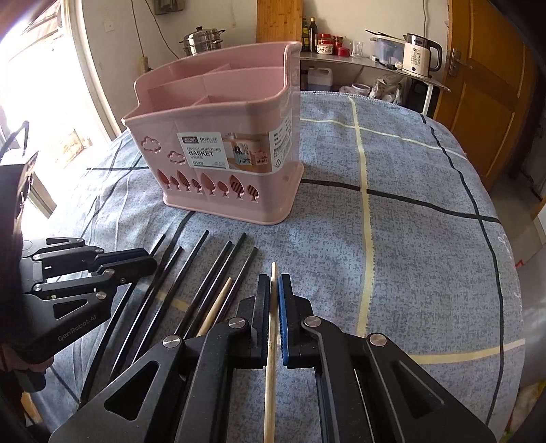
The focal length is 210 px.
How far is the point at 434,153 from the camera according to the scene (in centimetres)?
23.9

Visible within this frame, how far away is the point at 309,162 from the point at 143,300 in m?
0.22

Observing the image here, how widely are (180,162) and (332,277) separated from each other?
155 mm

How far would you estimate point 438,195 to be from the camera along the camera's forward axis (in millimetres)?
187

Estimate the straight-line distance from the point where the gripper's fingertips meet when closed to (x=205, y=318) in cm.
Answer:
5.8

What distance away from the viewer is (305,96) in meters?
0.36

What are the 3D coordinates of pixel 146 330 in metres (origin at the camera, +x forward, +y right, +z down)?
(0.132, -0.100, 0.081)

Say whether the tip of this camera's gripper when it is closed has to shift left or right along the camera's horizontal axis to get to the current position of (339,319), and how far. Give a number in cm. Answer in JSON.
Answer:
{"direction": "right", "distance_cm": 4.5}

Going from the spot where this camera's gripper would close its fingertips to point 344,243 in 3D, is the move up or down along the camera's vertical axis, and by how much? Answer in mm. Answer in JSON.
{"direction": "up", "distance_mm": 25}

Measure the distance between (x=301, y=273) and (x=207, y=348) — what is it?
3.97 inches

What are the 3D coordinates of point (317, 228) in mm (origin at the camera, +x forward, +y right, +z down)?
(176, 39, 0)

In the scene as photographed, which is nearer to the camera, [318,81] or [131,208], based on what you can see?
[131,208]

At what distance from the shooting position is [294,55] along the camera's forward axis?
111 millimetres

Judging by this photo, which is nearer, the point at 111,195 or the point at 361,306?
the point at 361,306

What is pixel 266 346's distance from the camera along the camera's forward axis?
2.83 inches

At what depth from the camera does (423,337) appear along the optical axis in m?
0.11

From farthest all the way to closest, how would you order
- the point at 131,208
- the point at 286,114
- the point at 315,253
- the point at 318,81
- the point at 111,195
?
the point at 318,81 > the point at 111,195 > the point at 131,208 > the point at 315,253 > the point at 286,114

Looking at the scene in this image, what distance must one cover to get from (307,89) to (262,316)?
1.47 m

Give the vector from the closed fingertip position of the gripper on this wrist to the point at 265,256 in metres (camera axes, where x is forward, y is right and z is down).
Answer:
(0.036, -0.006, -0.015)

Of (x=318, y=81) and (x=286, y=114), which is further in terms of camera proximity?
(x=318, y=81)

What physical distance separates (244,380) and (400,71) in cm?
121.8

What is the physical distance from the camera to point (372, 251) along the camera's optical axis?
15.7 centimetres

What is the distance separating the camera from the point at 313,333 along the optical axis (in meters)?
0.07

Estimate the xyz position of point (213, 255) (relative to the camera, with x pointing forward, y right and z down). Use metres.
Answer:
(0.169, -0.048, 0.022)

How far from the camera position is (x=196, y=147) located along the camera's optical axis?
14.0 cm

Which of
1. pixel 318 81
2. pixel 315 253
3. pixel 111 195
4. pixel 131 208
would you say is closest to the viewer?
pixel 315 253

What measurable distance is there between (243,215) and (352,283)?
0.11m
